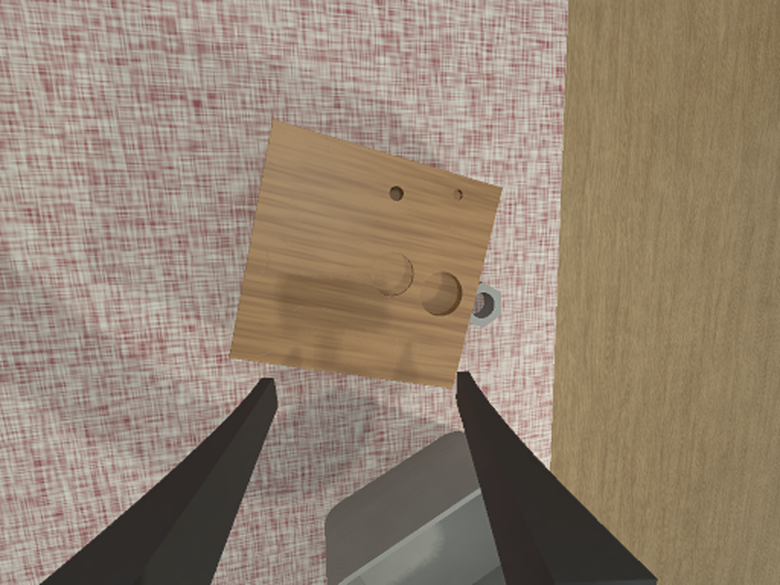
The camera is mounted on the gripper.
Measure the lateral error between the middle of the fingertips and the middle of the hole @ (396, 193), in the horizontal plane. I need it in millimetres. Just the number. 106
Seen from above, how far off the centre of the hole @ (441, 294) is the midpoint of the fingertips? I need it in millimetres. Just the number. 81
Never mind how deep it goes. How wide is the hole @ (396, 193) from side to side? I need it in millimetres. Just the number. 11
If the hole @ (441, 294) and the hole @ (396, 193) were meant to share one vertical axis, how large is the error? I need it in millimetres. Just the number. 85
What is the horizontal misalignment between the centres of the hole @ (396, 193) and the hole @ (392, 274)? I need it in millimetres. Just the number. 60
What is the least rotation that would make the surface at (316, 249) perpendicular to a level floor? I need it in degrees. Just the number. 90
